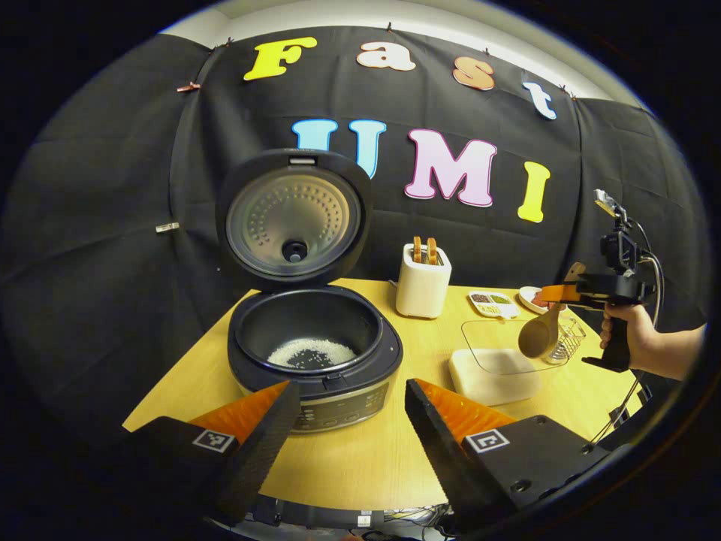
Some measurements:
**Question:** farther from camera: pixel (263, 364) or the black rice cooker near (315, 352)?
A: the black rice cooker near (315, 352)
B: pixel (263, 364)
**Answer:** A

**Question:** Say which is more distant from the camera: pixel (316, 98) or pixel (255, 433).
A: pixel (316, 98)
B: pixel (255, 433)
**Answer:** A

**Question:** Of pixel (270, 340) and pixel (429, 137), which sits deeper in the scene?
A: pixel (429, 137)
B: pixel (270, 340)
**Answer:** A

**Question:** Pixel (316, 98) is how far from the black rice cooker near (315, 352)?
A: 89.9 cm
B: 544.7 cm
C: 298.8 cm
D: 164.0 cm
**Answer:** A

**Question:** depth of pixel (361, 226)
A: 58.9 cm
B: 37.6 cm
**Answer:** B

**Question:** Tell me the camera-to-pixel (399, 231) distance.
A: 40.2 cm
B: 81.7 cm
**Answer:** B

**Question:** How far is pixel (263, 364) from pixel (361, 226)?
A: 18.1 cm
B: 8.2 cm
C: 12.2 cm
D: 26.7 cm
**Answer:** D

